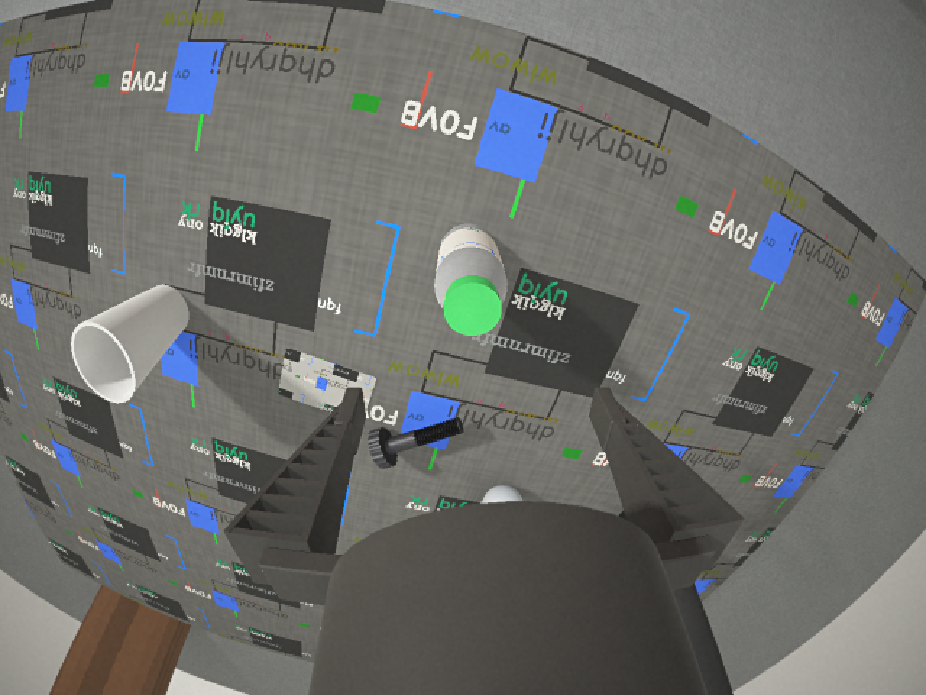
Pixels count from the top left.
<question>In image space from the wrist cam, does the gripper go up or down toward the bolt?</question>
<answer>Down</answer>
<question>In image space from the wrist cam, does the gripper go up or down toward the bottle?</question>
<answer>Up</answer>
<question>In image space from the wrist cam, does the gripper go up or down toward point (418, 183)?</question>
<answer>Up</answer>
<question>Where does the bolt sit, left or right, with respect to the gripper?</question>
<answer>Left</answer>
